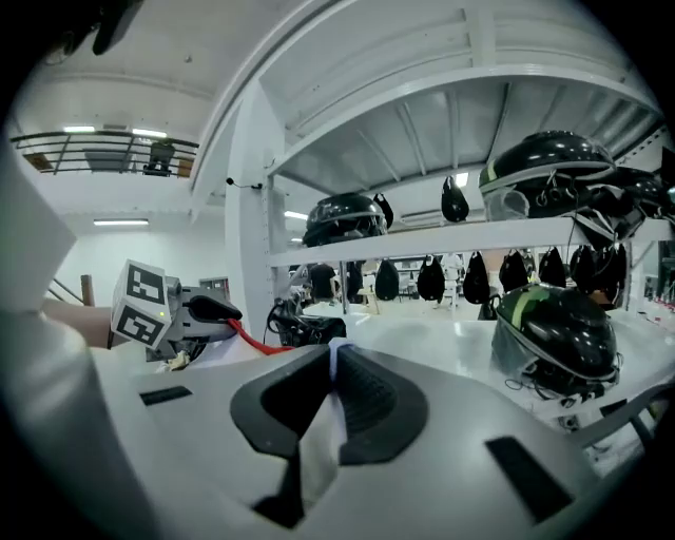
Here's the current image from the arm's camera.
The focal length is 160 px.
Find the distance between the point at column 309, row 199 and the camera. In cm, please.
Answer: 327.7cm
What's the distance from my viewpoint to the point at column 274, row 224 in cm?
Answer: 71.8cm
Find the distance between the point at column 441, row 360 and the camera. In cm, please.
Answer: 46.2cm
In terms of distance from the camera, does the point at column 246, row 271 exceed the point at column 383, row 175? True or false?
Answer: false
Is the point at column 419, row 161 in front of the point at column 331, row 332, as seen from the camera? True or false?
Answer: false
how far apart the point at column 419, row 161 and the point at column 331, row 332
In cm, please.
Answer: 88.2cm
